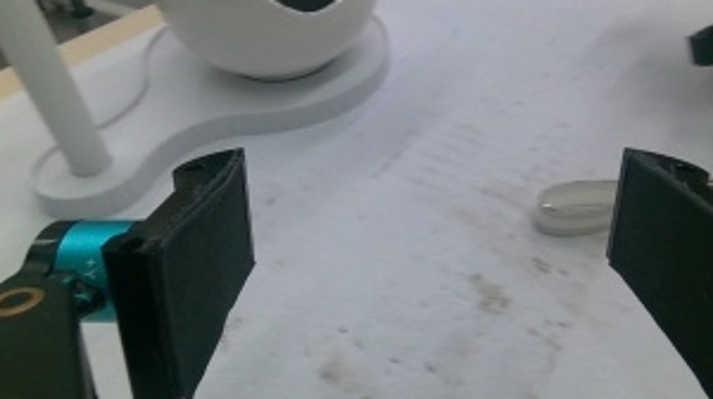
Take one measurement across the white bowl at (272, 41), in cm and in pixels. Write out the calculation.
Actual size ≈ 11.5 cm
Edges: (157, 6), (360, 32)
Size in the image = √((360 - 157)² + (32 - 6)²) = 205 px
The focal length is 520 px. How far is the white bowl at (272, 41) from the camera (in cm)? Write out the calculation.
Distance = focal length × actual size / size in the image = 520 × 11.5 / 205 = 29.2 cm
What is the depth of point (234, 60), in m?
0.297
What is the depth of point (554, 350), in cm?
21.0
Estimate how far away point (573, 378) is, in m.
0.201
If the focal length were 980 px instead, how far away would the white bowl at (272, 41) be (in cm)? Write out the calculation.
Distance = focal length × actual size / size in the image = 980 × 11.5 / 205 = 55.0 cm
